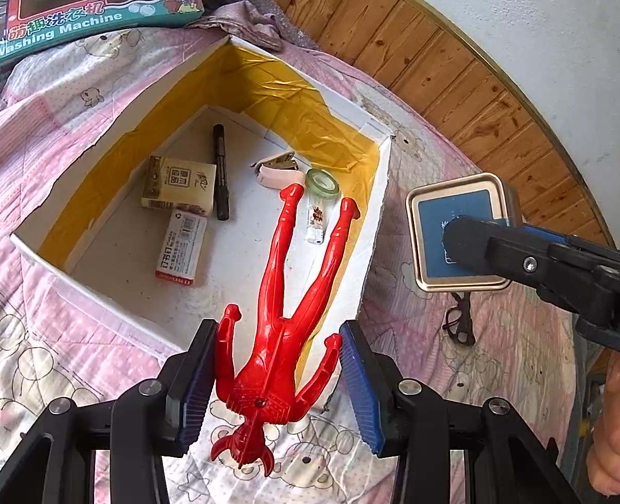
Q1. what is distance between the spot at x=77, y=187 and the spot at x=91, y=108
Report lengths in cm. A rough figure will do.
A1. 21 cm

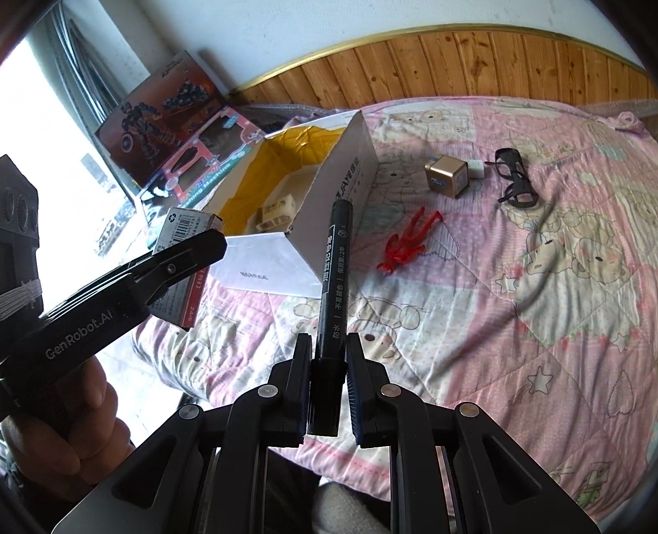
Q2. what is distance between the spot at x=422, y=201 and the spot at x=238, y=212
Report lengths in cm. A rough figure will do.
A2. 33 cm

